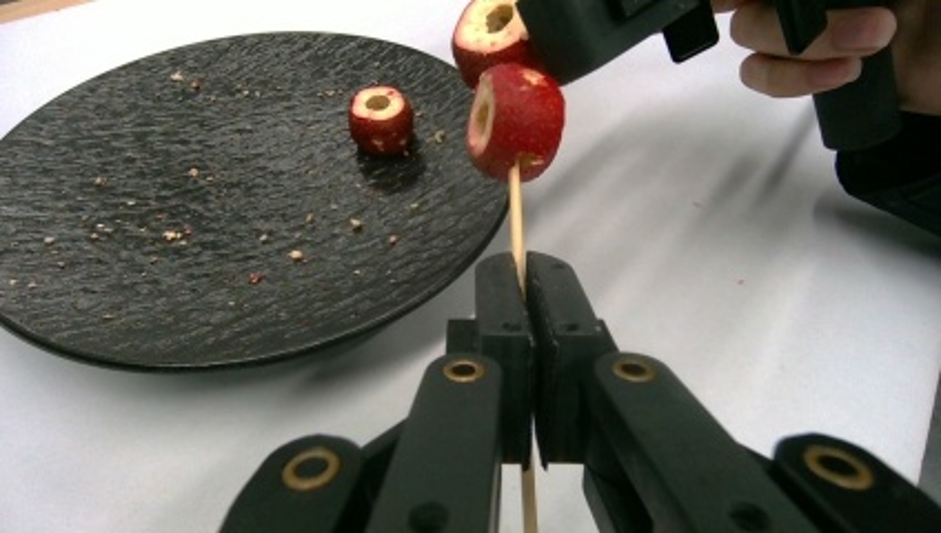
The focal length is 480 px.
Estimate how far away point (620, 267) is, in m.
0.20
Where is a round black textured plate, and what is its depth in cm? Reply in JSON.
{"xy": [185, 172], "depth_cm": 20.7}
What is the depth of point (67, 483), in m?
0.14
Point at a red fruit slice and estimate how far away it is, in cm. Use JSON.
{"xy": [518, 109], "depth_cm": 10.2}
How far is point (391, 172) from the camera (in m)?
0.21
